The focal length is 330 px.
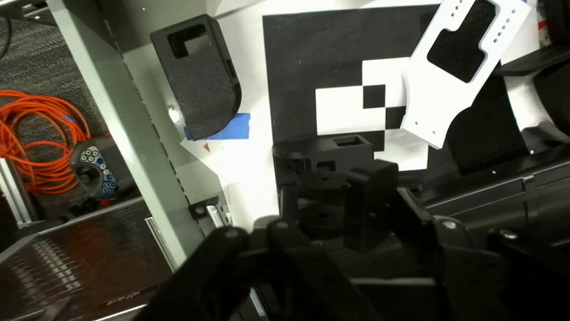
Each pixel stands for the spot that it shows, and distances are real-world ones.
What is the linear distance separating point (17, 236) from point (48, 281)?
0.49 meters

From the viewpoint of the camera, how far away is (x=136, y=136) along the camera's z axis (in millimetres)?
253

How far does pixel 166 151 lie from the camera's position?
0.30 metres

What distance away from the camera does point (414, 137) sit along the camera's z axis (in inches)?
12.05

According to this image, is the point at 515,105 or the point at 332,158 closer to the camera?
the point at 332,158

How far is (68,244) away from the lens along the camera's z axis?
71.4 centimetres

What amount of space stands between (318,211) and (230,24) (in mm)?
191

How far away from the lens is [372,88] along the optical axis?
290 mm

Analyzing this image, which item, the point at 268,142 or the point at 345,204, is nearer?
the point at 345,204

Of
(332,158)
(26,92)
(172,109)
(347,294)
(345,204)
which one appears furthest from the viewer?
(26,92)

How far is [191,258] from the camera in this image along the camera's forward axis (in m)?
0.10

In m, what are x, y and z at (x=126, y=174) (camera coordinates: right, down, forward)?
(-0.470, 0.036, 0.961)

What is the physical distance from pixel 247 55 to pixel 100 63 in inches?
4.36

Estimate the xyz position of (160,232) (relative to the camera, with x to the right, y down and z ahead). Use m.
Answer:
(-0.104, 0.058, 0.267)

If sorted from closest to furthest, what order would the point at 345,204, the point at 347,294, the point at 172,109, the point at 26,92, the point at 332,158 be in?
the point at 347,294 < the point at 345,204 < the point at 332,158 < the point at 172,109 < the point at 26,92

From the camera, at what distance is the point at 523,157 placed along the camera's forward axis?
29.9cm

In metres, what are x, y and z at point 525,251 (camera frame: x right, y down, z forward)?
(0.078, 0.029, 0.108)

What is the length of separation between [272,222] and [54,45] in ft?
3.49

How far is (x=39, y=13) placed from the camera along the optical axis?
0.22 metres

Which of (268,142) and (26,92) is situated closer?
(268,142)

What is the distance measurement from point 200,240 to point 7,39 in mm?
986

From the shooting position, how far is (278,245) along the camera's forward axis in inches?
4.38

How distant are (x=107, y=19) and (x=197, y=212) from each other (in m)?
0.18
